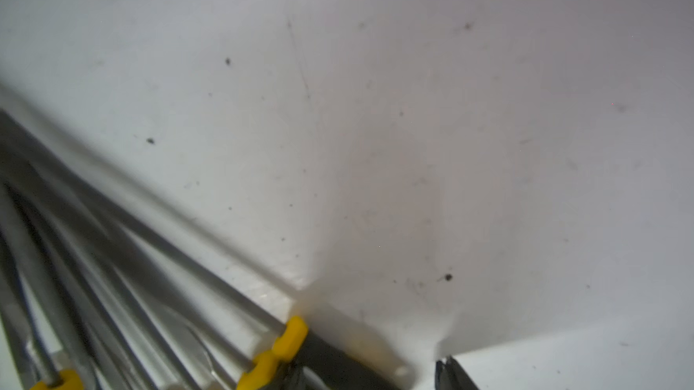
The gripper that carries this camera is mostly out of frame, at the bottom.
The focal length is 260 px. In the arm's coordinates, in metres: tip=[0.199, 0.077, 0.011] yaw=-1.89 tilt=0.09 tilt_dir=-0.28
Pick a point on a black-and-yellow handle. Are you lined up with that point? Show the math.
Black-and-yellow handle: at (360, 386)
Where the gripper would land: (367, 353)
Error right in the picture: about -0.002 m
Error up in the picture: about -0.008 m
Picture right, in the arm's axes = (cos(yaw), sin(yaw)) = (cos(-1.89), sin(-1.89)) = (-0.314, -0.949)
Picture up, in the arm's axes = (-sin(yaw), cos(yaw)) = (0.949, -0.314)
Move = error right * picture right + error up * picture up = -0.002 * (-0.314, -0.949) + (-0.008) * (0.949, -0.314) = (-0.007, 0.004) m
Goal = tip + move = (0.199, 0.077) + (-0.007, 0.004) = (0.192, 0.081) m
Distance to move = sqrt((-0.007)^2 + 0.004^2) = 0.008 m
Lined up (within 0.02 m)? 0.008 < 0.02, so yes
